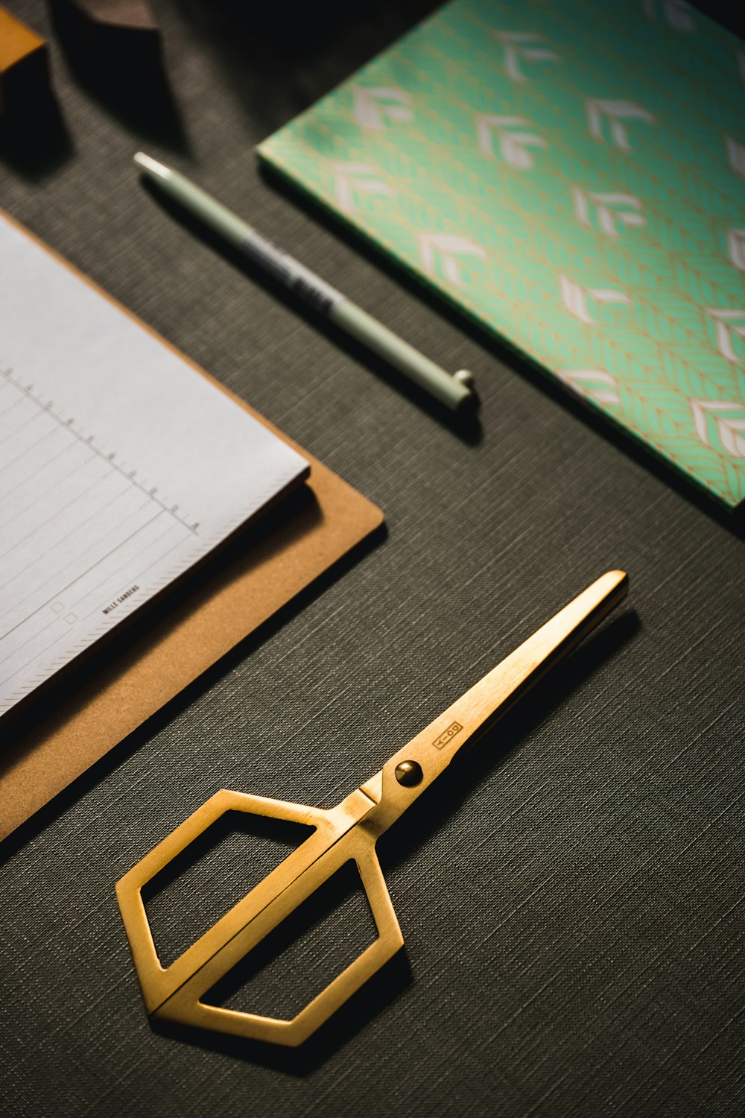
Which is the more faraway one, the pair of golden scissors or the light green pen?
Answer: The light green pen.
Tell me which is bigger: the pair of golden scissors or the light green pen.
Answer: The pair of golden scissors.
How far is it from the light green pen at <315, 288> over to the pair of golden scissors at <335, 847> in cm? Round it. Say it as you would aloud.
Answer: Seventeen centimetres.
